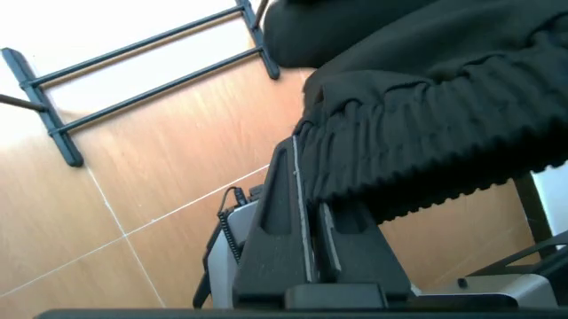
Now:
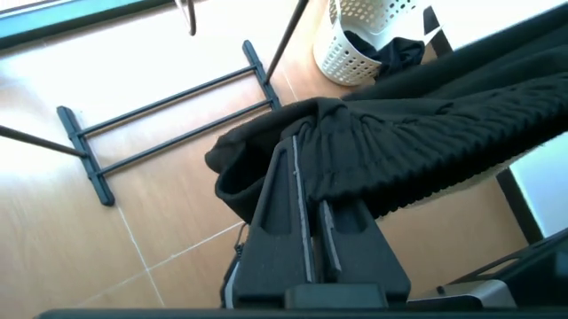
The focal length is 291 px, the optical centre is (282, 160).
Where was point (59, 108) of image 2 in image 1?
[4, 50]
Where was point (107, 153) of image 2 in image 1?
[70, 106]
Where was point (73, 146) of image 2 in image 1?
[26, 98]
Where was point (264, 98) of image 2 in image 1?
[253, 46]
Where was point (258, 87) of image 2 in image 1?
[246, 32]
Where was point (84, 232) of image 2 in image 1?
[50, 195]
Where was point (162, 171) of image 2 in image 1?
[136, 128]
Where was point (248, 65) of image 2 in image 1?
[234, 5]
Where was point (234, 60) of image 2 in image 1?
out of view
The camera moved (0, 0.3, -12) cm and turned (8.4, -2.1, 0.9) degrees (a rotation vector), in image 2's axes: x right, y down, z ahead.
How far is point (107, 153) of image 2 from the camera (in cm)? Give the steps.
In image 1: (70, 106)
Lens distortion: small
Without the rotation = (70, 106) rotated by (-8.4, 2.1, -0.9) degrees = (88, 153)
Disparity in x = 88 - 107 = -19 px
Pixels from centre = 88 - 282 = -194 px
Depth = (focal length * move right - pixels from centre * move ahead) / disparity = (291 * 0 - (-194) * (-12)) / (-19) = (0 - 2328) / (-19) = -2328 / (-19) = 122.5 cm
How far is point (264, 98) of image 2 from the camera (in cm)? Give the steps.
In image 1: (253, 46)
Lens distortion: small
Without the rotation = (253, 46) rotated by (-8.4, 2.1, -0.9) degrees = (263, 93)
Disparity in y = 93 - 98 = -5 px, too small to triangulate
Depth by eye ~ 143.5 cm
